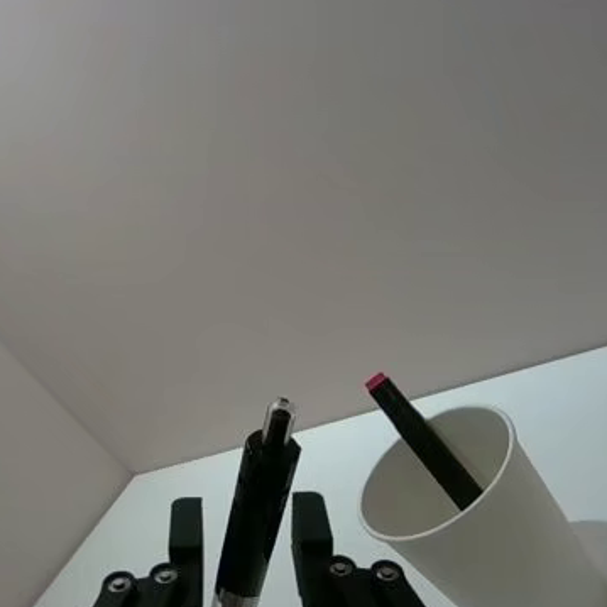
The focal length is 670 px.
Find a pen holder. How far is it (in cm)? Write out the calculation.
Location: (508, 557)
Edge pixels: (429, 581), (557, 506)
Span in pixels = sqrt((557 - 429)^2 + (581 - 506)^2) = 148 px
Physical span: about 7.2 cm
Depth = focal length * physical span / span in pixels = 670 * 7.2 / 148 = 32.6 cm
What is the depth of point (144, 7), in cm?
52.0
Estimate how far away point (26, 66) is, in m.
0.614
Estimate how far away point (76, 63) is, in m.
0.584
